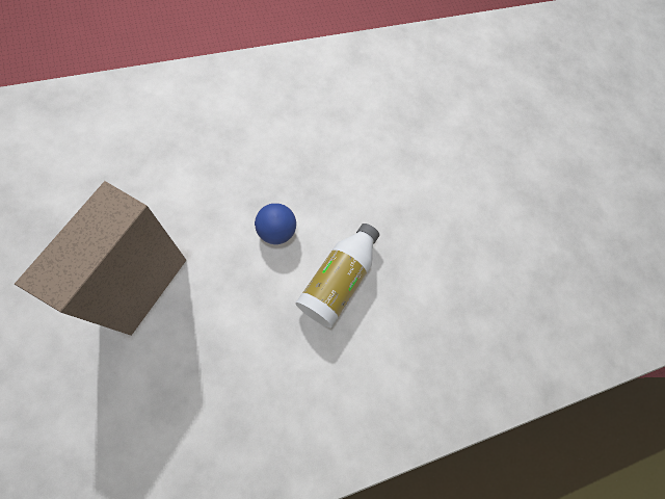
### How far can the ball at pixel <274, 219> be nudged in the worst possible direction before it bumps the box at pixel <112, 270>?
99 millimeters

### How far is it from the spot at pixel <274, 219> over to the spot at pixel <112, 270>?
205 millimeters

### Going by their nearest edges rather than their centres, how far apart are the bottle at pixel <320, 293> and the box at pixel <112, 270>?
159 millimeters

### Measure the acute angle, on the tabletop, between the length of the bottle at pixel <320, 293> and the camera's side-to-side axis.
57°

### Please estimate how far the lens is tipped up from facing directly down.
19°

